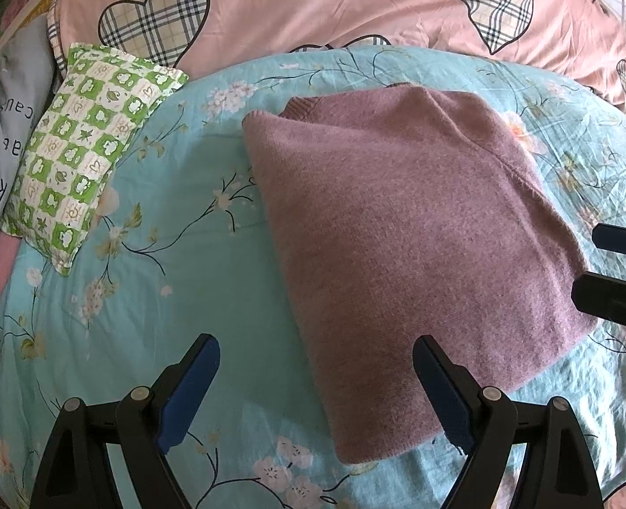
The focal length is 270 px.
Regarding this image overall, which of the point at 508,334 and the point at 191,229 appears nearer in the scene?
the point at 508,334

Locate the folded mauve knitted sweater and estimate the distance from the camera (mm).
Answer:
[409,248], 139 mm

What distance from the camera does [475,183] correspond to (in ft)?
0.512

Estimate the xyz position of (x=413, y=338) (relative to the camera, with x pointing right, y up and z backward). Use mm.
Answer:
(48, -40, -118)

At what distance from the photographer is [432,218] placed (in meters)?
0.146

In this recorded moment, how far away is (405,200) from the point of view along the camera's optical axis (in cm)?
15.3

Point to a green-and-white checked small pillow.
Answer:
[83,151]

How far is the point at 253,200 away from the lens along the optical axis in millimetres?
225

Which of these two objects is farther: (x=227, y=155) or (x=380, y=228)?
(x=227, y=155)

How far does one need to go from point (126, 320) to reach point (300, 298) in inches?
6.37

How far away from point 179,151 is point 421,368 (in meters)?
0.312

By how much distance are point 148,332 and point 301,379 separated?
0.422ft

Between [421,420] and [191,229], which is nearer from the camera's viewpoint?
[421,420]

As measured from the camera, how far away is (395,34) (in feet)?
0.953

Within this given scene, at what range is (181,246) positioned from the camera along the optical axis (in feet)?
0.707

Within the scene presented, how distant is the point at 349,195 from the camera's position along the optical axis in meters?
0.160

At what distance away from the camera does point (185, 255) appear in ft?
0.689

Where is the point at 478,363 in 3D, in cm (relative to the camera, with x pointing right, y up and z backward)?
(8.4, -5.5, -11.0)

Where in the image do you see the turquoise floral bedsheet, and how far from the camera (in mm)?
(154, 283), 202 mm

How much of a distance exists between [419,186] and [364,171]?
0.120 ft
